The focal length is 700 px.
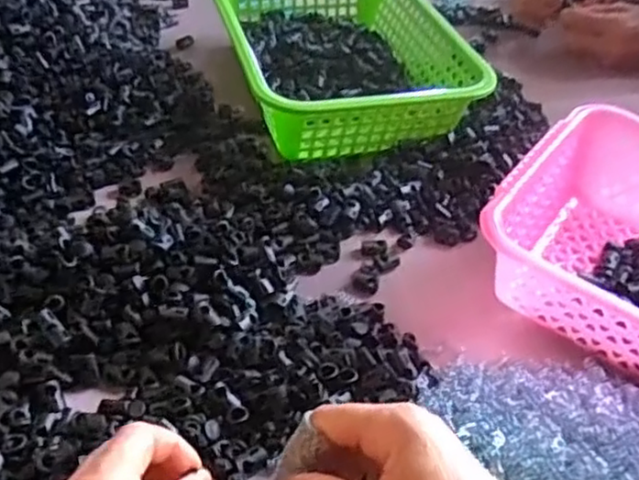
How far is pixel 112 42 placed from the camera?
2.236 ft

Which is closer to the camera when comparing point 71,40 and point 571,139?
point 571,139

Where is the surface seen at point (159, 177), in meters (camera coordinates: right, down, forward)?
(-0.139, -0.054, 0.604)

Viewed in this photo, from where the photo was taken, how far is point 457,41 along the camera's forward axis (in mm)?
689

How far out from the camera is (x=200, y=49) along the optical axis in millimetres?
781

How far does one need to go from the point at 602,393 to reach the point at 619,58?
506 millimetres

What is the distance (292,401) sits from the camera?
0.427 m

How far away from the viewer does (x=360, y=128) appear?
24.76 inches

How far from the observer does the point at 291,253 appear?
544 millimetres

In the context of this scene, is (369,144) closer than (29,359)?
No

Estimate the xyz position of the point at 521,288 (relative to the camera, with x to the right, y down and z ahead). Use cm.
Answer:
(13.9, 3.3, 49.1)

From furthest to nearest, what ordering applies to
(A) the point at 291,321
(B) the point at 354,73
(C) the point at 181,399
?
(B) the point at 354,73, (A) the point at 291,321, (C) the point at 181,399

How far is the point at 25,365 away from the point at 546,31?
2.376ft

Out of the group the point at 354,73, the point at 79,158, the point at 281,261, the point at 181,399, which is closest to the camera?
the point at 181,399

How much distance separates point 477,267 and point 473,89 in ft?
0.542

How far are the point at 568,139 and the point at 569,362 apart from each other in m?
0.184

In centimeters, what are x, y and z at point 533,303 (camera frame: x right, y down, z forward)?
(14.8, 4.4, 49.5)

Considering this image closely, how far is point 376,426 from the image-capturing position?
334mm

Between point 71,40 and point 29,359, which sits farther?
point 71,40

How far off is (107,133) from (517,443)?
42.9cm

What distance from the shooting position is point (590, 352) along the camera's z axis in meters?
0.490

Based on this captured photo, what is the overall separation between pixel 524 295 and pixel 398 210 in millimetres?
140

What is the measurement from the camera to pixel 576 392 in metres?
0.453
